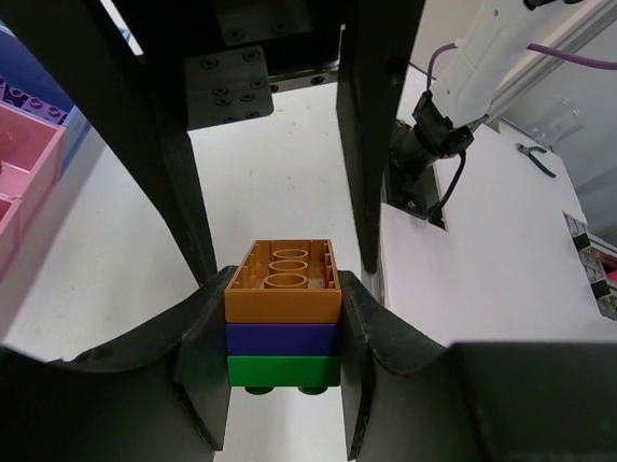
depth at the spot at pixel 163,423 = 7.0 centimetres
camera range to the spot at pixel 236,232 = 45.3 centimetres
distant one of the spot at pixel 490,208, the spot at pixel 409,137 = the spot at pixel 490,208
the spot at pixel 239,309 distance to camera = 11.5 centimetres
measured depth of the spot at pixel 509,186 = 83.9 centimetres
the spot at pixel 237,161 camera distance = 50.5 centimetres
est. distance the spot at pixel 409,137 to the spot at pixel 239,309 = 56.0 centimetres
